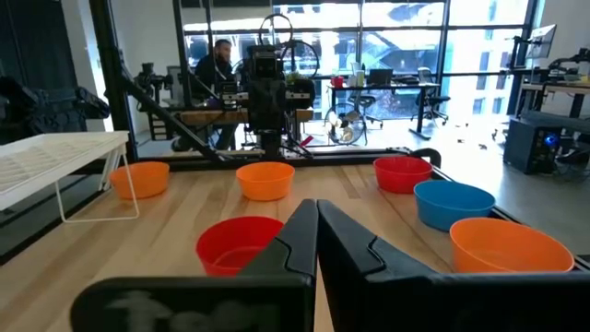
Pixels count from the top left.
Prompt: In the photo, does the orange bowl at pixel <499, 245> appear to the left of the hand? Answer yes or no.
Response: No.

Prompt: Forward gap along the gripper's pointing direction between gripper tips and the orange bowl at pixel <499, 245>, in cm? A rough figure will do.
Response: 23 centimetres.

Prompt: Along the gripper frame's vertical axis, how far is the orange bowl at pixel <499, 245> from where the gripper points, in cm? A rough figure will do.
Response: 18 centimetres down.

